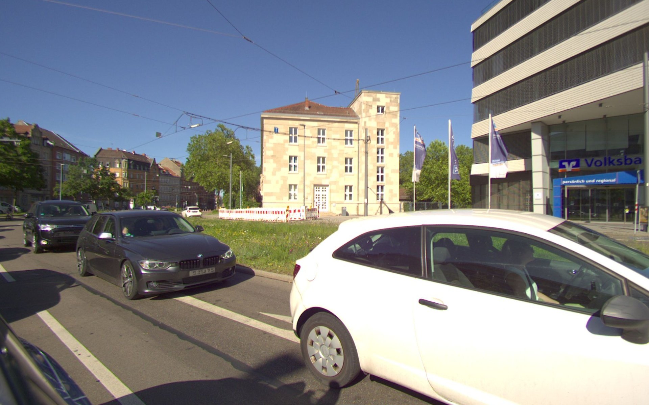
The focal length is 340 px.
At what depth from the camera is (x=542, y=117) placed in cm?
2724

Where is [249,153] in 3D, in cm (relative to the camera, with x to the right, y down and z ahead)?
(-1410, -940, 6841)

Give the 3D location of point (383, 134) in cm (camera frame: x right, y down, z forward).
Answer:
(811, -828, 4294)

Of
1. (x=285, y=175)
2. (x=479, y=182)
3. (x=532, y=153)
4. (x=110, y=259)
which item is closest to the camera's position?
(x=110, y=259)

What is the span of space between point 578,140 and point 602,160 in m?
2.37

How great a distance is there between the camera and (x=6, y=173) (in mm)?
42588

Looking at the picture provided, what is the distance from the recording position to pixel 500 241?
2421 millimetres

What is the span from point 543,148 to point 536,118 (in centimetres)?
279

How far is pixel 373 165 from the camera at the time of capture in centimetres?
4239

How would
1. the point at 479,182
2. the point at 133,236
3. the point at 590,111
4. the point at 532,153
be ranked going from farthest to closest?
the point at 479,182 > the point at 532,153 > the point at 590,111 > the point at 133,236

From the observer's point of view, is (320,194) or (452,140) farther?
(320,194)

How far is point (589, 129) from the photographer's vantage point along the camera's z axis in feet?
91.6

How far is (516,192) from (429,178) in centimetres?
3240

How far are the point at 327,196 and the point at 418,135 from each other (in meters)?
20.1

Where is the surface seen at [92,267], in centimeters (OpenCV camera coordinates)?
(-442, 126, 656)

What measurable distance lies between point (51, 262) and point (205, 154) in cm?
6427

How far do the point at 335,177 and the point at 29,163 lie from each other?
1652 inches

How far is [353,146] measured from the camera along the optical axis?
4356cm

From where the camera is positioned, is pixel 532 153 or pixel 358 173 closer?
pixel 532 153

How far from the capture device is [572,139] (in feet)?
93.4

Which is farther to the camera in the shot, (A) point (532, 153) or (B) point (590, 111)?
(A) point (532, 153)

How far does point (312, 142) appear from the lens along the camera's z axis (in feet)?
140

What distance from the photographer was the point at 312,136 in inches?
1679
